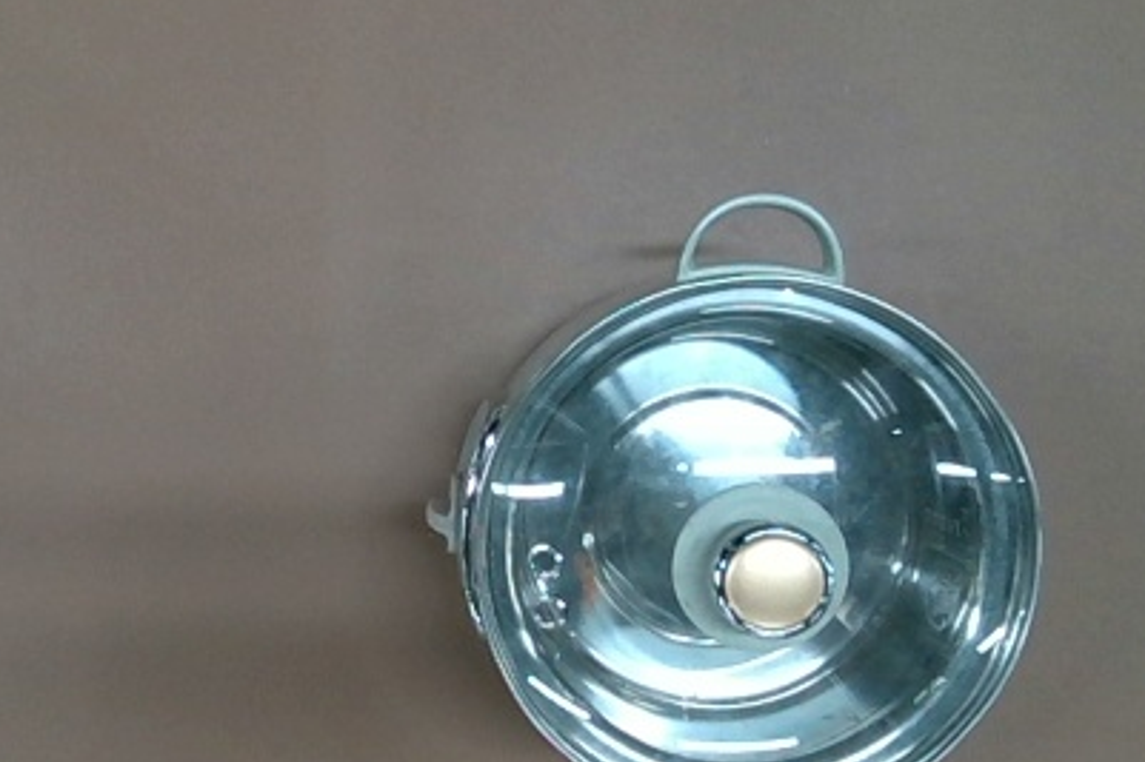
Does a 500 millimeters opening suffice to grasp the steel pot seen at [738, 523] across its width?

Yes

